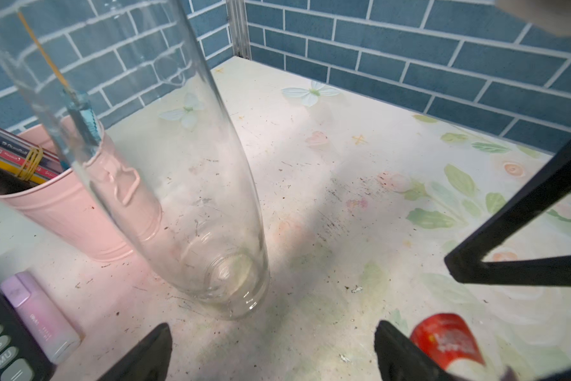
What's the spacing between the jaw tips and the purple marker? Reply in plain English. Answer: It measures 26.6 cm.
